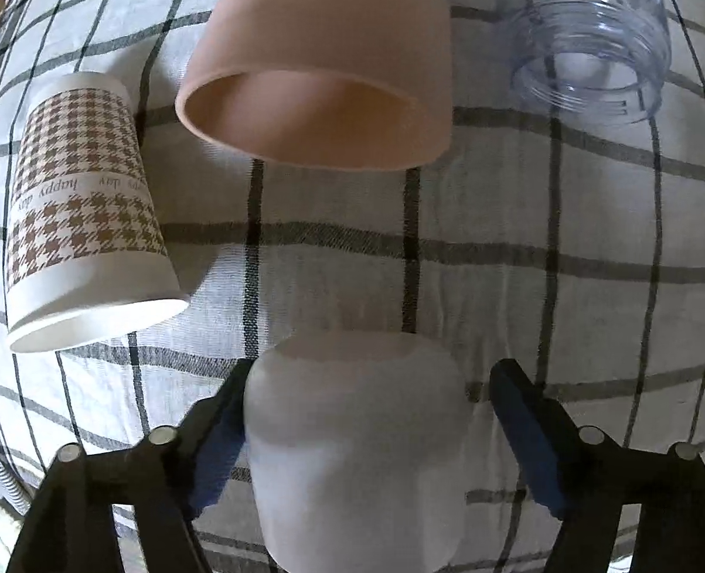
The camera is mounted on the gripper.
Q1. Report the depth value at the surface at (405, 296). Measure in metres.
A1. 0.130 meters

Q2. If you stretched a string from the surface at (668, 326) straight to the surface at (529, 161), how long would it be? Measure in metres.
A2. 0.107 meters

Q3. Please identify which of the surface at (336, 408) and the surface at (668, 326) is nearest the camera.
A3. the surface at (336, 408)

Q4. What depth would a depth sensor at the camera report for the surface at (612, 102)? Measure in metres.
A4. 0.114 meters

Q5. Let me check the distance from the surface at (405, 296) to the surface at (620, 71). Measure in metres.
A5. 0.151 meters

Q6. Find the depth of the surface at (639, 333). Measure in metres.
A6. 0.124 meters

